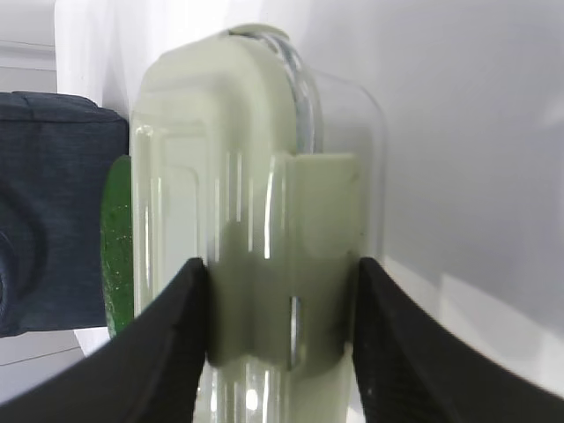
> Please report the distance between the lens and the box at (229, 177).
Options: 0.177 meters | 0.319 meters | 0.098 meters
0.098 meters
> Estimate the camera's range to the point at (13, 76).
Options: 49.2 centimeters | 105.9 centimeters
105.9 centimeters
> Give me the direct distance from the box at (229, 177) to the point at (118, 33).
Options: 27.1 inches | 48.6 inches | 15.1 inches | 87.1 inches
15.1 inches
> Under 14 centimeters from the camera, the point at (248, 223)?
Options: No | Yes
Yes
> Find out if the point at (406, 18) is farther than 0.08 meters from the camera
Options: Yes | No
Yes
